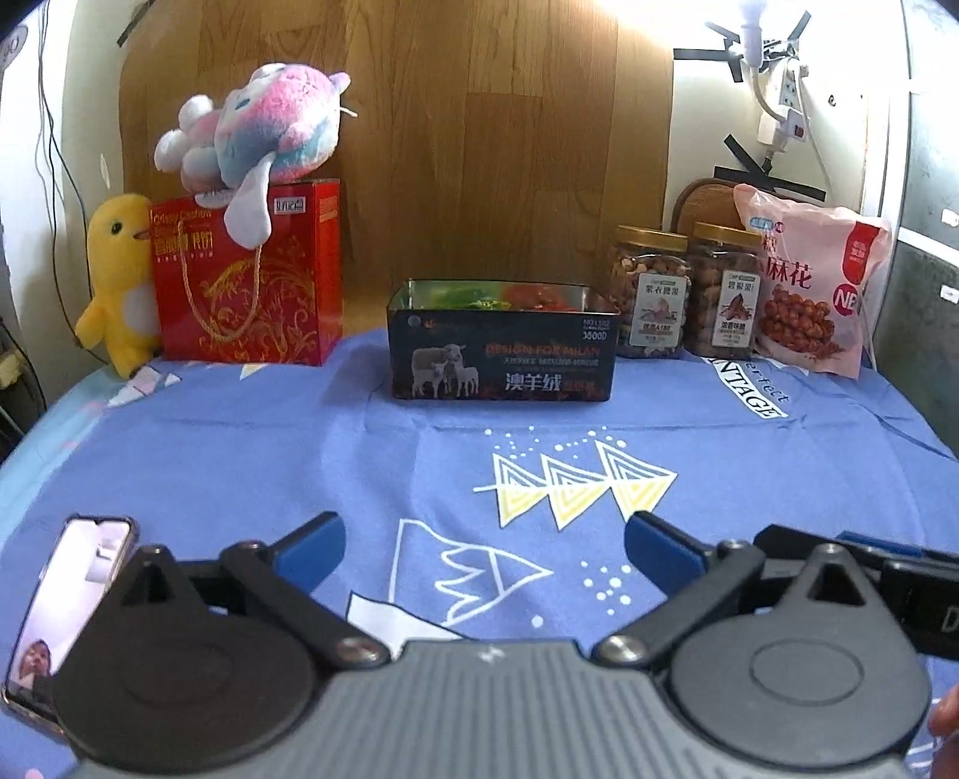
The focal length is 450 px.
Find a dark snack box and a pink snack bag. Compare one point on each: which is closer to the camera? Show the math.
Dark snack box: at (461, 339), depth: about 36.9 cm
Pink snack bag: at (820, 260), depth: about 42.8 cm
Depths: 36.9 < 42.8
Closer: dark snack box
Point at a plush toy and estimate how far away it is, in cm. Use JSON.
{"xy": [277, 128], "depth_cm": 30.7}
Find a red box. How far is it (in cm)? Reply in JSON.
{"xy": [291, 320], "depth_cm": 42.0}
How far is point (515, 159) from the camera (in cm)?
46.9
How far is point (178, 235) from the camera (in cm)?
35.5
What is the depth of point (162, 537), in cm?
22.2
